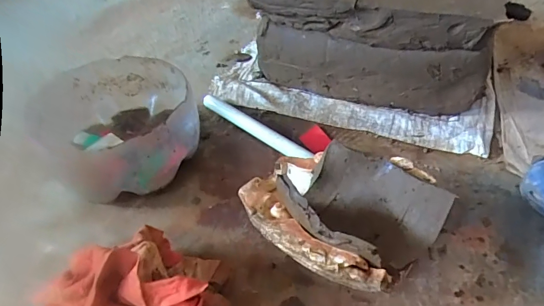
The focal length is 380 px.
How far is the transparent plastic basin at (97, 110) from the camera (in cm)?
62.2
